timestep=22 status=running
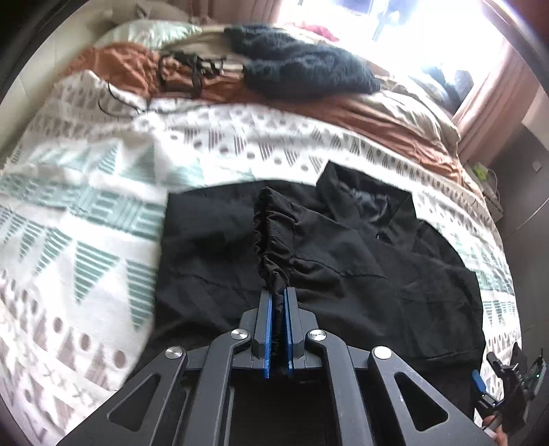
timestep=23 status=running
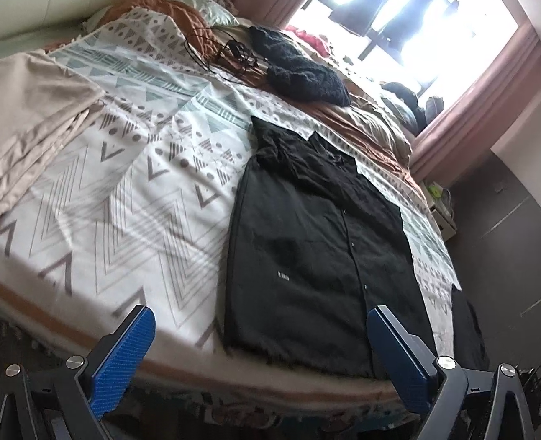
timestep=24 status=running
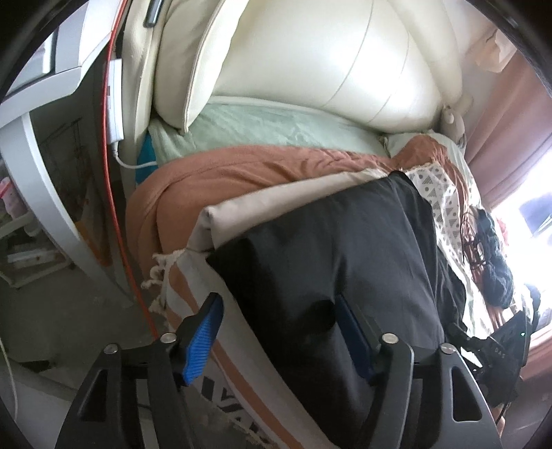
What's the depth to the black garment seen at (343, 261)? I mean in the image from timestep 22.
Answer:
219mm
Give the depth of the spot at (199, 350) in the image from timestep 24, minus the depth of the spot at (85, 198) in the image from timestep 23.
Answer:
-176mm
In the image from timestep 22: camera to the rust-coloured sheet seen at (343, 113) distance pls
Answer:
480mm
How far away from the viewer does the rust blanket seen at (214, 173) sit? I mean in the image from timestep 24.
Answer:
231mm
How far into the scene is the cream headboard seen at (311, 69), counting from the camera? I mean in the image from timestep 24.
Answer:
301mm
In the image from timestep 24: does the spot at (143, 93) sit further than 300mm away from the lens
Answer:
no
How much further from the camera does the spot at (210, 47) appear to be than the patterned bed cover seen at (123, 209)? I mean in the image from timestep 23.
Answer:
549mm
